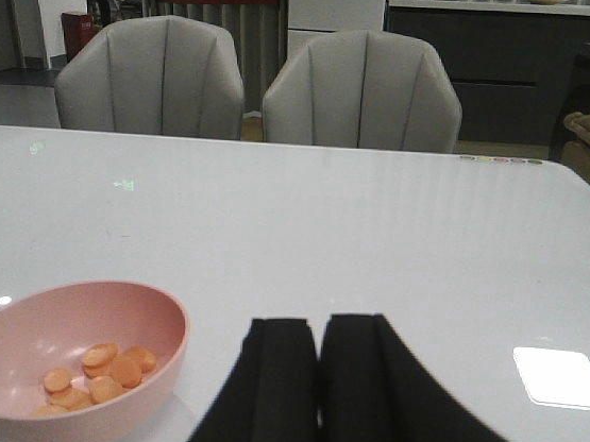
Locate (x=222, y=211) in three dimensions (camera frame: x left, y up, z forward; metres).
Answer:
(0.090, 0.011, 0.652)

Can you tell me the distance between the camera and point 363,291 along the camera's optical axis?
49.7cm

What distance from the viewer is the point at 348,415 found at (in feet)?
0.283

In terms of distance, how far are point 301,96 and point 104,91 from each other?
0.515 metres

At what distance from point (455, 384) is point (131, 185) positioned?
1.671 ft

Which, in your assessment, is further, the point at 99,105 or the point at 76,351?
the point at 99,105

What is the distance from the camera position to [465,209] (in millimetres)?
685

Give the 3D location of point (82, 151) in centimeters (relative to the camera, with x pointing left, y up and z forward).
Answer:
(34.1, 11.2, 85.1)

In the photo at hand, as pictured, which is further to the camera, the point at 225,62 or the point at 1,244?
the point at 225,62

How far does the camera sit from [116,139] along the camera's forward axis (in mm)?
918

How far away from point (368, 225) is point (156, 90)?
38.07 inches

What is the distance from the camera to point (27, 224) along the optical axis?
23.78 inches

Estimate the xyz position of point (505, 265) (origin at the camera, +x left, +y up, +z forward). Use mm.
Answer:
(-223, -47, 554)

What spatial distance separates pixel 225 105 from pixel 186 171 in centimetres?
55.8

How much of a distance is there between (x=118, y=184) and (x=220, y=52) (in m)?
0.717

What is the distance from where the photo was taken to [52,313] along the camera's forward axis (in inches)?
15.01

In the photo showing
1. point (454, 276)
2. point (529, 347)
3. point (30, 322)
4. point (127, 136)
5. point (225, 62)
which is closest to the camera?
point (30, 322)

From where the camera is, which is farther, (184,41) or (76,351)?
(184,41)

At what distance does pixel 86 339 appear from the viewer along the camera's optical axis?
15.38 inches

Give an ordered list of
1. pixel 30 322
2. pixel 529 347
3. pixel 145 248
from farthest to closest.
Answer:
pixel 145 248, pixel 529 347, pixel 30 322

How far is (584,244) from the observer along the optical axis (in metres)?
0.604

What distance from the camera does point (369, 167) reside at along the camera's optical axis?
2.717 feet

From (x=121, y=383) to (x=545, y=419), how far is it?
0.954 feet
